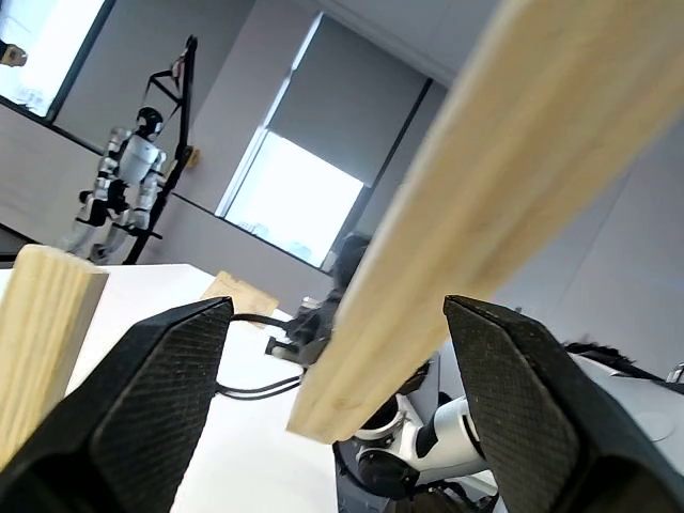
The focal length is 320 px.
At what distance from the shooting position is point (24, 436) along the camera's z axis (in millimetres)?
162

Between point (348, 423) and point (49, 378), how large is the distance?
159 millimetres

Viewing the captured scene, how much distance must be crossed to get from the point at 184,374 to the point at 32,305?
150 mm

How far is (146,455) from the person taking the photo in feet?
0.200

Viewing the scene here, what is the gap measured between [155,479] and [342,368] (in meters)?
0.099

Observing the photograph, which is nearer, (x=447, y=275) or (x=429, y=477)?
(x=447, y=275)

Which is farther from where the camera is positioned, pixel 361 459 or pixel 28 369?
pixel 361 459

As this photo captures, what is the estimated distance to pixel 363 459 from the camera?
1.203 feet

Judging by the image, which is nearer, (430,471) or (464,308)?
(464,308)

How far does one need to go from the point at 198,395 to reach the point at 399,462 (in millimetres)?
345

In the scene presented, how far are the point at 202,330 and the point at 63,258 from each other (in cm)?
14.3

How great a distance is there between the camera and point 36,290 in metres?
0.162

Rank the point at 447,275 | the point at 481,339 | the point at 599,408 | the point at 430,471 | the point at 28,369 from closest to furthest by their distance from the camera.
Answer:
the point at 599,408 < the point at 481,339 < the point at 447,275 < the point at 28,369 < the point at 430,471

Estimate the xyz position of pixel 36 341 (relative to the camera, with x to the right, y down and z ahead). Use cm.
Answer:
(-15.3, 3.1, 16.2)

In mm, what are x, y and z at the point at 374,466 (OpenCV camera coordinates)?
(37, 207, 362)

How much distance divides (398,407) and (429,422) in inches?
1.51

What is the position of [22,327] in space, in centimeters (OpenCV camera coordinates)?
(-15.9, 2.4, 16.0)

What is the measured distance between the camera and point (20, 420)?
162 millimetres

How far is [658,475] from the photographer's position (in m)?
0.043

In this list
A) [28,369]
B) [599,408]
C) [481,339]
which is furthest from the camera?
[28,369]

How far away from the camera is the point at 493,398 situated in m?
0.071

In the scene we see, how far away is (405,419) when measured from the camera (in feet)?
1.243

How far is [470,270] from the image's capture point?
0.362 ft
